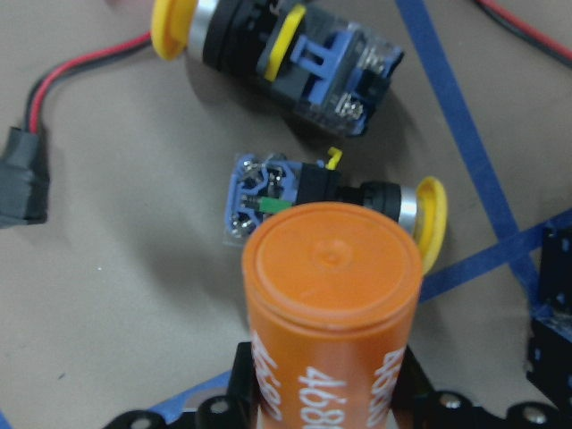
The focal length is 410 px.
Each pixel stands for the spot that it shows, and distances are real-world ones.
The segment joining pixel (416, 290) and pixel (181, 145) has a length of 4.5 inches.
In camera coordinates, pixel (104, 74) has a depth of 6.6 inches.
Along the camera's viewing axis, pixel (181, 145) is 6.8 inches out.
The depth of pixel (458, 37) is 6.7 inches.
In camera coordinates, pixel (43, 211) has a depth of 6.5 inches.
